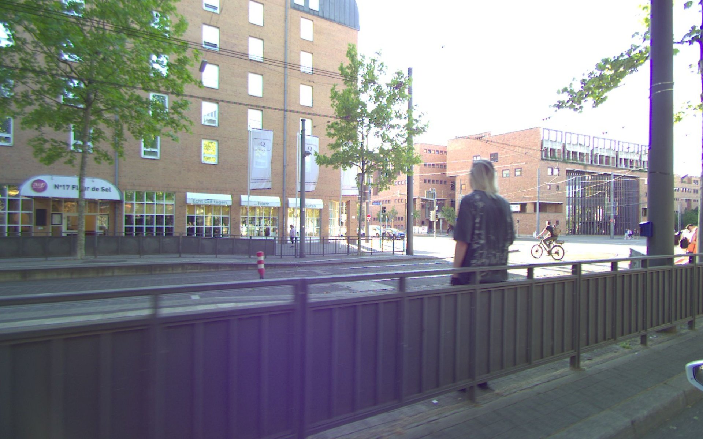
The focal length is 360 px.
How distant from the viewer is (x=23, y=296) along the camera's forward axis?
24.7 feet

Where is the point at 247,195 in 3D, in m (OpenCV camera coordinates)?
(-8.36, -2.04, 28.20)

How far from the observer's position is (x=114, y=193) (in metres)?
21.7

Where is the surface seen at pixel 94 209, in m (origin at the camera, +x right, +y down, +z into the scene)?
(-17.08, -0.78, 23.68)

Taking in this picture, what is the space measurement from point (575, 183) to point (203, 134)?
235 ft

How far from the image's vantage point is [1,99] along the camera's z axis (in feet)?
38.0

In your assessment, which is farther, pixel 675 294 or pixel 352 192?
pixel 352 192

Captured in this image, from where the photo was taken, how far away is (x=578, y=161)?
242 ft

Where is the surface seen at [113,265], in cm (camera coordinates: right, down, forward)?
(-728, 127, 1092)

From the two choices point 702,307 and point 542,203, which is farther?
point 542,203

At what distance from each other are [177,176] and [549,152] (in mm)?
68606

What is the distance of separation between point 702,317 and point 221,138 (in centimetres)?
2795

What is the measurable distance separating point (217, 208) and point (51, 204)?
10901 mm

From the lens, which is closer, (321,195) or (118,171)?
(118,171)

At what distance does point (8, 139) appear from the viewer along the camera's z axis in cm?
2159

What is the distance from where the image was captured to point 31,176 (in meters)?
19.8

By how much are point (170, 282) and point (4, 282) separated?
4.26 metres

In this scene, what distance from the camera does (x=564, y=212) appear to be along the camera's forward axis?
72264mm

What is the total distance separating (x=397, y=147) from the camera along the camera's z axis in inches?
709

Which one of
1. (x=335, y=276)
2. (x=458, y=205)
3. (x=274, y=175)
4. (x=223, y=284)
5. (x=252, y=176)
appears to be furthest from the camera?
(x=274, y=175)

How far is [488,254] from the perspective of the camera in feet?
9.40

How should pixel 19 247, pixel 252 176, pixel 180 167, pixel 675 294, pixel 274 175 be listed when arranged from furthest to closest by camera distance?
pixel 274 175
pixel 180 167
pixel 252 176
pixel 19 247
pixel 675 294

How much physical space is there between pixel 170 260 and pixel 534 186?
70.5 meters
